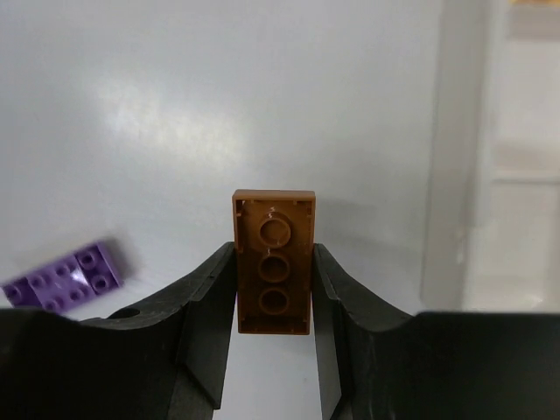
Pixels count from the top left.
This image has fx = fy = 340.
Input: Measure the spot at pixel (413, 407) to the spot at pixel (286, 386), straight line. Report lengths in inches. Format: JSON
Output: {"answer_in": 8.6}
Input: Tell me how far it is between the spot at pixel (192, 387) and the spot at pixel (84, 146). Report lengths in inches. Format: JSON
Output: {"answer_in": 7.1}
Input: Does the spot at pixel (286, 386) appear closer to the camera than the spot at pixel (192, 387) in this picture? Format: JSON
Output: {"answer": false}
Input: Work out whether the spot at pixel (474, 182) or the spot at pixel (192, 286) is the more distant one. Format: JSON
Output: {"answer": "spot at pixel (474, 182)"}
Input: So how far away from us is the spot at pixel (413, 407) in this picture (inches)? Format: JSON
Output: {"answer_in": 1.5}
